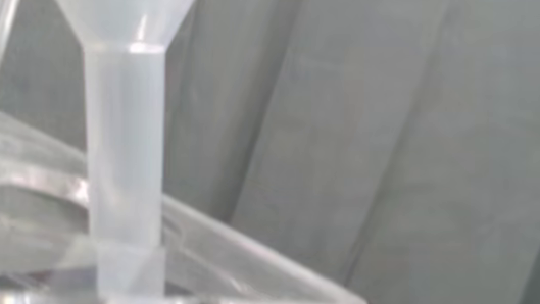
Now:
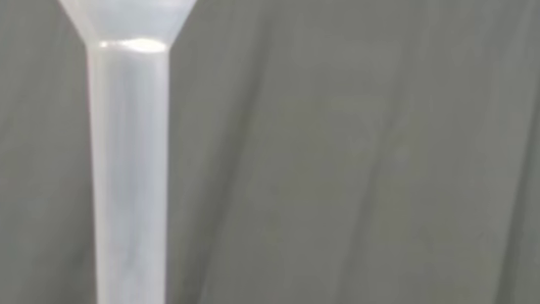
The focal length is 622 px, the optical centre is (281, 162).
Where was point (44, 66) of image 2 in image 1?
out of view
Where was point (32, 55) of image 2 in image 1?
out of view
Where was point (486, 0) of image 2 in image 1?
out of view
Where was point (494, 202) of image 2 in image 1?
out of view
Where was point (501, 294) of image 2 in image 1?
out of view
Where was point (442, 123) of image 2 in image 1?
out of view
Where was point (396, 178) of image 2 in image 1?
out of view
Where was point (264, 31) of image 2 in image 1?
out of view
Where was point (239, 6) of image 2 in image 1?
out of view
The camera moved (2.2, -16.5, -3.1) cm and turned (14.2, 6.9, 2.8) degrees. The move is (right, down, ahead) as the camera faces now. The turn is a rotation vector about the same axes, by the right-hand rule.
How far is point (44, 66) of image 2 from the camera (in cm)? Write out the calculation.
Same point in image 1: out of view, so can't triangulate
Depth: about 107.5 cm
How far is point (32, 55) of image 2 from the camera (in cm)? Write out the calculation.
Same point in image 1: out of view, so can't triangulate
Depth: about 108.2 cm
